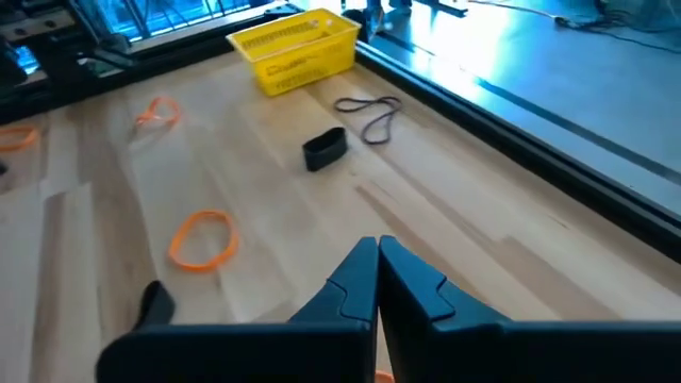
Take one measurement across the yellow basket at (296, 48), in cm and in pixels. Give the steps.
Real span ≈ 14.6 cm
Edge pixels: (251, 65), (359, 29)
Span in the image = √((359 - 251)² + (65 - 29)²) = 114 px
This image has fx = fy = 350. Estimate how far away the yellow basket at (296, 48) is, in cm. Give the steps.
Depth = focal length × real span / span in the image = 350 × 14.6 / 114 = 44.8 cm
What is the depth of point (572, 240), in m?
0.257
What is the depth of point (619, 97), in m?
1.801
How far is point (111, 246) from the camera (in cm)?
29.9
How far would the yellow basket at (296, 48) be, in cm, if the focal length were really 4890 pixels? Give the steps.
Depth = focal length × real span / span in the image = 4890 × 14.6 / 114 = 626.3 cm
